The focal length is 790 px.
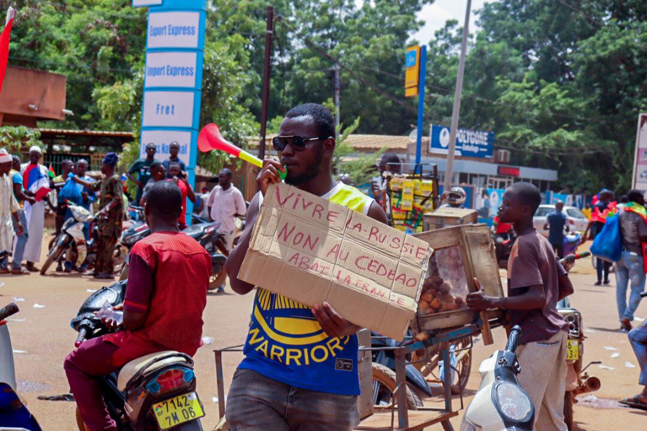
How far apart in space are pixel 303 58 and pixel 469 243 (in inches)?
1705

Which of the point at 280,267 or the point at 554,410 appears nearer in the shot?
the point at 280,267

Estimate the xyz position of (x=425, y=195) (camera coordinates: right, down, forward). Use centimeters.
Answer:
(152, -30, 1179)

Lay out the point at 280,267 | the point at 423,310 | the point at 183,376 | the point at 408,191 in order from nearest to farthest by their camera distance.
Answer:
the point at 280,267
the point at 183,376
the point at 423,310
the point at 408,191

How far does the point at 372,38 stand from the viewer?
4594cm

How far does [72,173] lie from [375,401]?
355 inches

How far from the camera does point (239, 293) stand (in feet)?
9.23

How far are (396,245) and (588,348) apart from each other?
7423 millimetres

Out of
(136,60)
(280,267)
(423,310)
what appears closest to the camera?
(280,267)

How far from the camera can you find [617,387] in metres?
7.64

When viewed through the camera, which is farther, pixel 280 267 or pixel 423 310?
pixel 423 310

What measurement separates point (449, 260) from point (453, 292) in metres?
0.19

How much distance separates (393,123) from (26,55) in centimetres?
2508

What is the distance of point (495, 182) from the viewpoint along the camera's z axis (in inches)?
1651

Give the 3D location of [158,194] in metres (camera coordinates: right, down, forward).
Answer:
(-0.89, -0.11, 4.24)

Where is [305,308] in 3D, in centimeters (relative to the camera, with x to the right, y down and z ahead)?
(-6, 32, 267)

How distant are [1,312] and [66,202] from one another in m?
9.74

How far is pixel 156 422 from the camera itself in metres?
3.85

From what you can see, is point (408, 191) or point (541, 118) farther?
point (541, 118)

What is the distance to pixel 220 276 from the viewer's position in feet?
37.8

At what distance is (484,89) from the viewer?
47438 mm

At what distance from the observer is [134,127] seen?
2289 cm

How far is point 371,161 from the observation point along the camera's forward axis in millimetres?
27047
